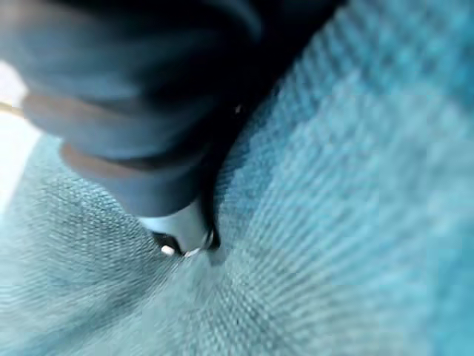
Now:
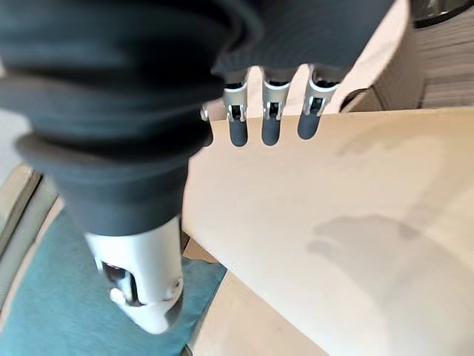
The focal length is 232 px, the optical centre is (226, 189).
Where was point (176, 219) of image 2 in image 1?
on the gripper
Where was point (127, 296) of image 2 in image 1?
on the gripper
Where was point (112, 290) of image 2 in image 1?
on the gripper
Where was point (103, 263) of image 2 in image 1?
on the gripper
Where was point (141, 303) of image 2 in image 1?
on the gripper
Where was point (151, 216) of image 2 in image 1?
on the gripper
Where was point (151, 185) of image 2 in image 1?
on the gripper
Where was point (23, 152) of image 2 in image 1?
on the gripper
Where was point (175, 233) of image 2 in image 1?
on the gripper
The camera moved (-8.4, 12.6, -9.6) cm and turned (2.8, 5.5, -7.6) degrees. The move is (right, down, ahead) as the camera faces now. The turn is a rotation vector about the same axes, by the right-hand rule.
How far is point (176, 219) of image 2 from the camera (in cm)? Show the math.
In image 1: it moves with the camera, so can't triangulate
Depth ≈ 6.7 cm
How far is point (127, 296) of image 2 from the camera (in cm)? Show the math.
In image 1: it moves with the camera, so can't triangulate
Depth ≈ 7.0 cm
